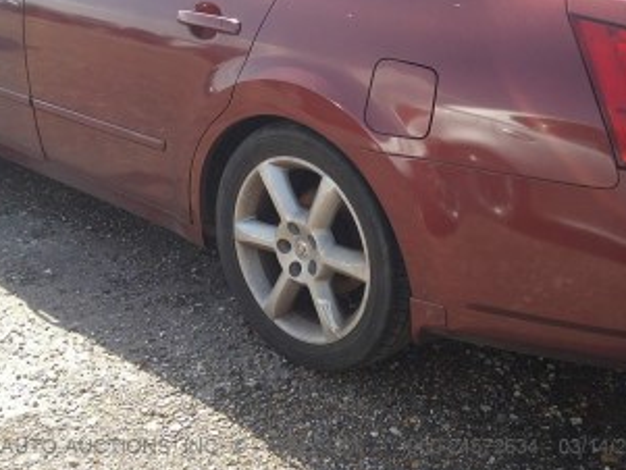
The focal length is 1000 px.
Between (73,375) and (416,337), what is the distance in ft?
3.34

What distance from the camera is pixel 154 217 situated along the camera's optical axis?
10.8ft

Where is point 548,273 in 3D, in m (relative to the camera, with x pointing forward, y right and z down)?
(2.22, 0.53, 0.09)

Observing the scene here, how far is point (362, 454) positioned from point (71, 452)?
730 millimetres

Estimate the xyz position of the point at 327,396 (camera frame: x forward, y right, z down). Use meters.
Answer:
(2.77, 0.04, 0.44)

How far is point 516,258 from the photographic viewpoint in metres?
2.25

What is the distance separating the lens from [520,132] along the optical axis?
215 cm

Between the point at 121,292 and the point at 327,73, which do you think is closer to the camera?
the point at 327,73

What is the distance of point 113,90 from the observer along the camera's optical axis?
3.20 m

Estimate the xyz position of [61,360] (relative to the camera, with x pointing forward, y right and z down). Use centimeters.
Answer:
(300, -73, 36)

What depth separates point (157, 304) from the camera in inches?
131

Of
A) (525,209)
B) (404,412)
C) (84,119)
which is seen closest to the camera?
(525,209)

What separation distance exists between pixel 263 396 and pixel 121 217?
1445 millimetres

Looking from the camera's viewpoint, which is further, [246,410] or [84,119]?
[84,119]

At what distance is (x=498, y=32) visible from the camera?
220 cm

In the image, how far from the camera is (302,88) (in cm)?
255

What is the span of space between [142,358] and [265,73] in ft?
3.07

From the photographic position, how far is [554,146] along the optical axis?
211cm

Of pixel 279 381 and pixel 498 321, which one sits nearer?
pixel 498 321

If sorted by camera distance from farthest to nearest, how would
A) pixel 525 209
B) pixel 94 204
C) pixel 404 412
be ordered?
pixel 94 204, pixel 404 412, pixel 525 209

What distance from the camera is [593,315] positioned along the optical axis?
7.18 ft

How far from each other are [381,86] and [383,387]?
0.88 metres

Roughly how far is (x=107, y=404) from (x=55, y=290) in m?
0.76
